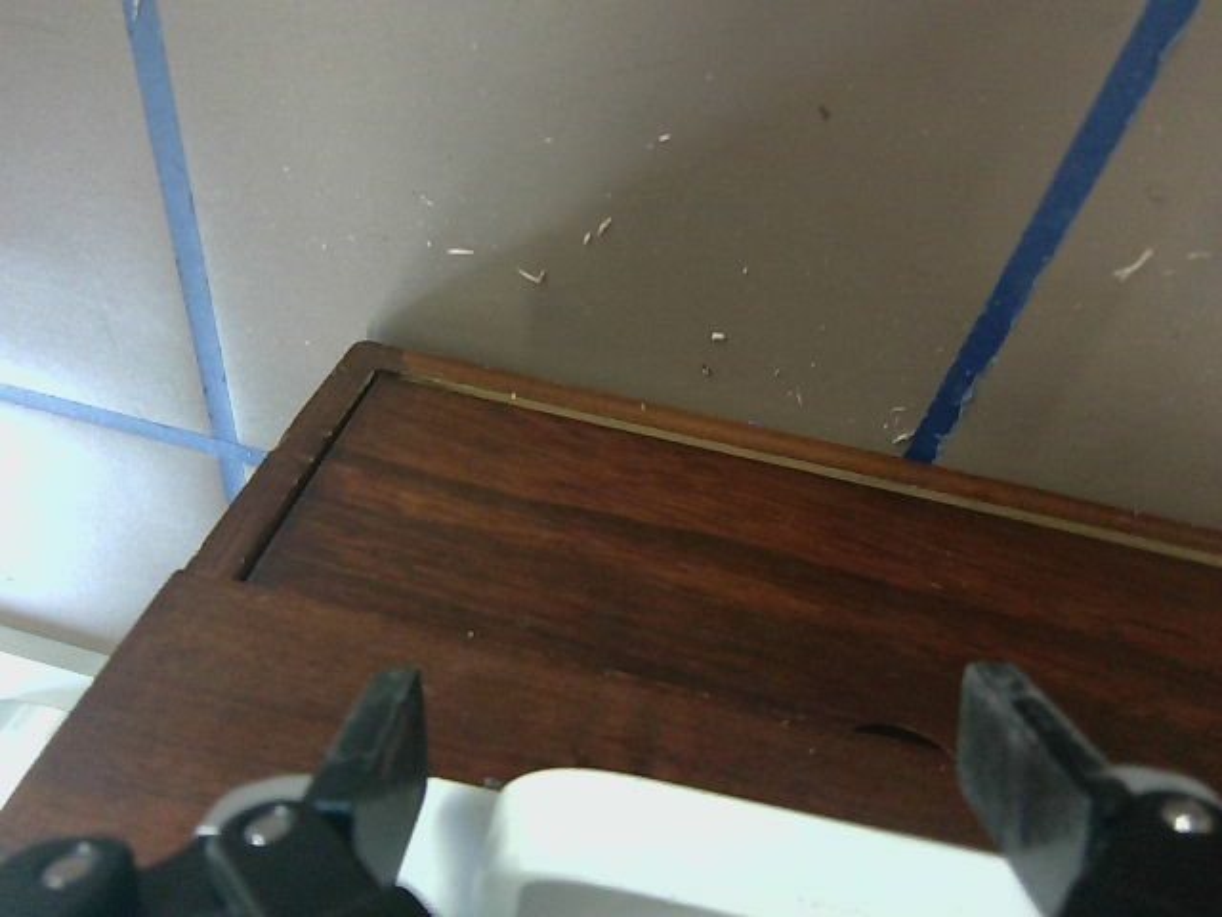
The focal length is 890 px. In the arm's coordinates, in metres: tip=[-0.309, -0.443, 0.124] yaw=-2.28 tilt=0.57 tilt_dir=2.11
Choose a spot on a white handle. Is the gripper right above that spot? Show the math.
White handle: pixel (734, 841)
Where the gripper would land: (762, 290)
Offset right in the image ~ 0.011 m, ignoring height (the point only appears left of the landing spot because of the viewpoint)
Offset up in the image ~ -0.022 m
Image right, in the arm's axes = (cos(yaw), sin(yaw)) = (cos(-2.28), sin(-2.28)) = (-0.651, -0.759)
Image up, in the arm's axes = (-sin(yaw), cos(yaw)) = (0.759, -0.651)
Move = offset right * image right + offset up * image up = 0.011 * (-0.651, -0.759) + (-0.022) * (0.759, -0.651) = (-0.024, 0.006) m
New position = tip + move = (-0.309, -0.443) + (-0.024, 0.006) = (-0.333, -0.437) m
Distance to move = sqrt((-0.024)**2 + 0.006**2) = 0.025 m
Lined up (within 0.02 m)? 0.025 >= 0.02, so no
